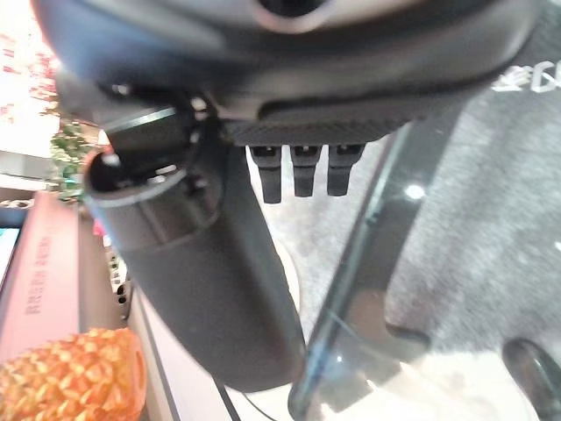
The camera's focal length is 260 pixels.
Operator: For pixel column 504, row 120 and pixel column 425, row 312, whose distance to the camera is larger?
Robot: Of pixel column 504, row 120 and pixel column 425, row 312, the one farther from the camera is pixel column 425, row 312.
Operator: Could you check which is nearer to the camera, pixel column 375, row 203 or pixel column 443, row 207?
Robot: Comparing pixel column 375, row 203 with pixel column 443, row 207, the nearer to the camera is pixel column 443, row 207.
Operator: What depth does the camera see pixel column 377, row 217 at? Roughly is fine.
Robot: The image puts pixel column 377, row 217 at a depth of 264 millimeters.
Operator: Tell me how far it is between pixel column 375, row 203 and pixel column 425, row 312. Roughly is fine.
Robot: Taking depth into account, pixel column 375, row 203 and pixel column 425, row 312 are 107 millimeters apart.
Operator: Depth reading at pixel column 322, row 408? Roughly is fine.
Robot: The distance from the camera to pixel column 322, row 408 comes out to 303 millimeters.
